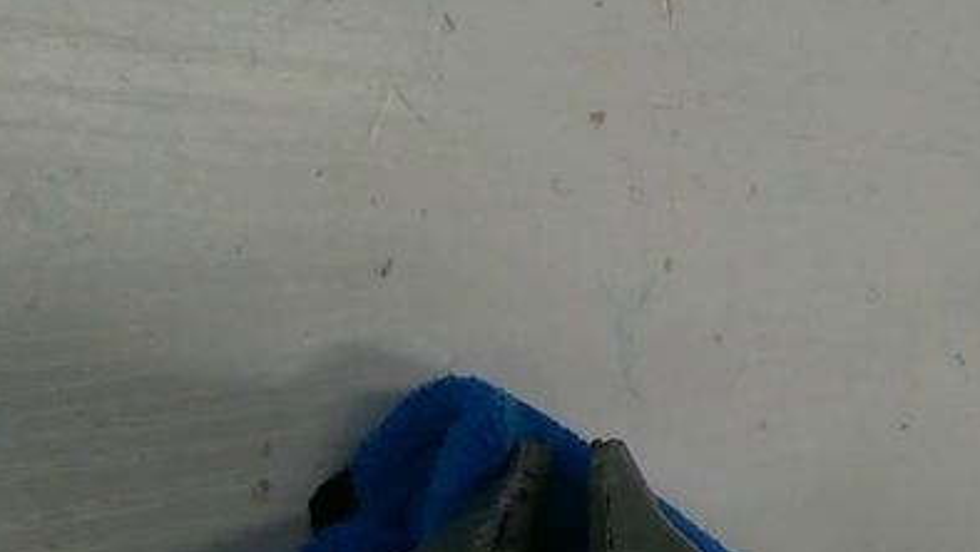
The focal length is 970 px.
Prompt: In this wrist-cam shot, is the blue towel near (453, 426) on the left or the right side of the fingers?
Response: Left.

